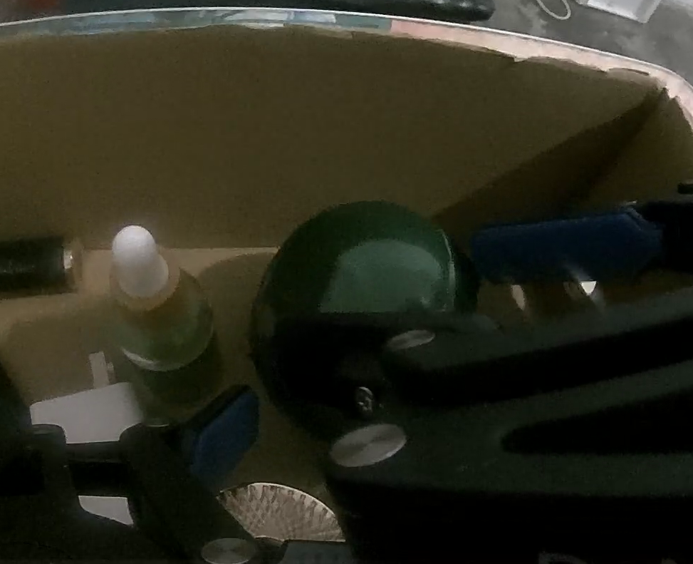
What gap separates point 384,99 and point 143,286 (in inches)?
3.62

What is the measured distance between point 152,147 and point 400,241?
0.095 metres

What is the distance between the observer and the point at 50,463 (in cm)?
8.1

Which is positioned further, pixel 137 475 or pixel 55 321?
pixel 55 321

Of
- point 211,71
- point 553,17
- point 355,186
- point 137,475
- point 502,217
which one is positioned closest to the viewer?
point 137,475

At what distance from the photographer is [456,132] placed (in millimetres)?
177

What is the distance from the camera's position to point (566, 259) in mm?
138

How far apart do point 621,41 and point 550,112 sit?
4.331 ft

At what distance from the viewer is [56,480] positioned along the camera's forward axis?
0.248 ft

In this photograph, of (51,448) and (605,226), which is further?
(605,226)

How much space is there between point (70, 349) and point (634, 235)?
0.672 feet

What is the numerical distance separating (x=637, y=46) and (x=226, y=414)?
1482mm

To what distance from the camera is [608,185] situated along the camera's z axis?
0.194 m

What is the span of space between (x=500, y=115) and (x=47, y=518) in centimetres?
16.9

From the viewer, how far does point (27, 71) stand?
131 millimetres

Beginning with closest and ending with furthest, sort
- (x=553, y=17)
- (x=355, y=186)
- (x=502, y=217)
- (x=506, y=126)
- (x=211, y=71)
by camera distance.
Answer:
(x=211, y=71), (x=506, y=126), (x=355, y=186), (x=502, y=217), (x=553, y=17)

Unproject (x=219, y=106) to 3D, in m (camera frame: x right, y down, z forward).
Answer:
(-0.040, -0.054, 0.157)

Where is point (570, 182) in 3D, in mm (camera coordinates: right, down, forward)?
(91, -41, 202)

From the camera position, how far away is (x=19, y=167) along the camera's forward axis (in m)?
0.164

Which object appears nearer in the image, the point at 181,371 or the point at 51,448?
the point at 51,448

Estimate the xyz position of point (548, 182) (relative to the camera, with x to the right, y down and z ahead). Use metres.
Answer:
(0.081, -0.041, 0.203)

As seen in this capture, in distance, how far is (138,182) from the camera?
18.3 cm

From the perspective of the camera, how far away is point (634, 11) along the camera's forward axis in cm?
121.2
